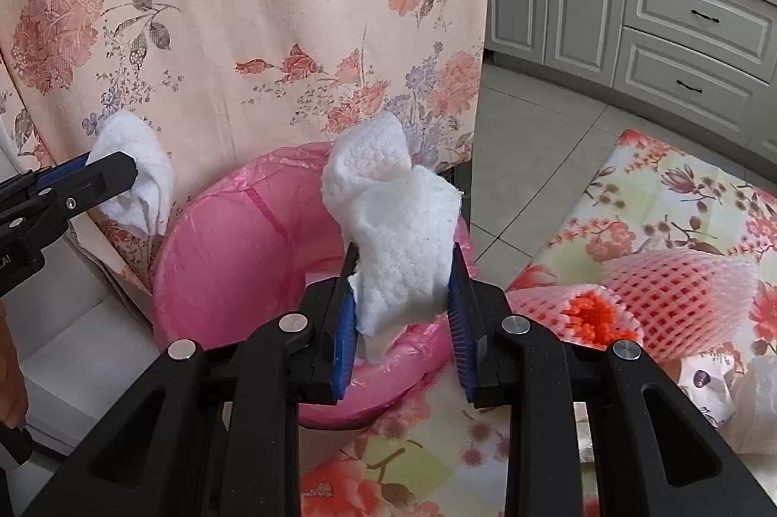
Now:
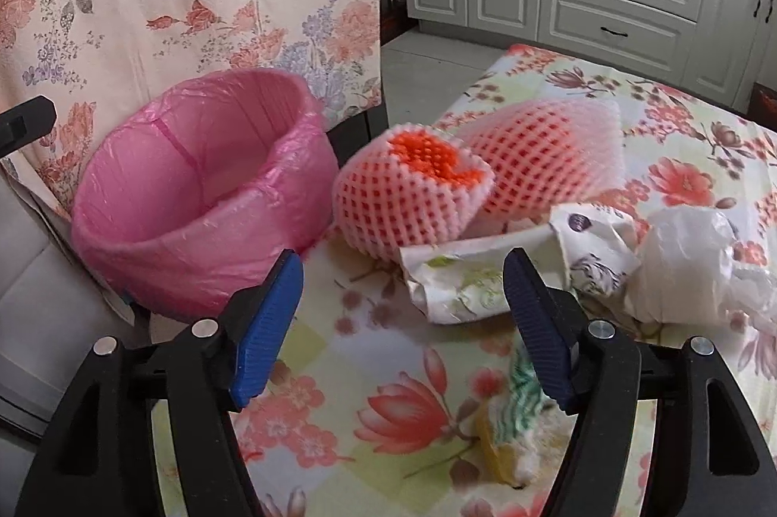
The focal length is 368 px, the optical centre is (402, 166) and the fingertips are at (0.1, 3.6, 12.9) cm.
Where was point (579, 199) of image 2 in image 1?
[702, 351]
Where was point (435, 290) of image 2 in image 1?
[581, 439]
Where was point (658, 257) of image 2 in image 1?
[752, 409]
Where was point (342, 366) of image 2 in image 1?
[466, 494]
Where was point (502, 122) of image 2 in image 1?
[647, 271]
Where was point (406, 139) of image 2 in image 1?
[581, 306]
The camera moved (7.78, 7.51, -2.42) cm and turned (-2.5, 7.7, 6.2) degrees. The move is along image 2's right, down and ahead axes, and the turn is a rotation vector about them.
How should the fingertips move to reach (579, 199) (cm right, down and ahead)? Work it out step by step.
Same point in image 1: (702, 351)
Lens distortion: too large to triangulate
Estimated depth ≈ 21.8 cm
Right of the camera ≈ 11.5 cm
Down from the camera ≈ 2.2 cm
Offset = (right, down, depth) - fingertips = (11.5, 2.2, 21.8) - (0.1, 3.6, 12.9) = (11.4, -1.4, 8.9) cm
Between the fingers? no
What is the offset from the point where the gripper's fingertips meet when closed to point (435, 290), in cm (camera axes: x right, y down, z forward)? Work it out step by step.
Same point in image 1: (581, 439)
Lens distortion: too large to triangulate
Estimated depth ≈ 20.0 cm
Right of the camera ≈ 1.9 cm
Down from the camera ≈ 7.1 cm
Offset = (right, down, depth) - fingertips = (1.9, 7.1, 20.0) - (0.1, 3.6, 12.9) = (1.8, 3.5, 7.1) cm
Between the fingers? no
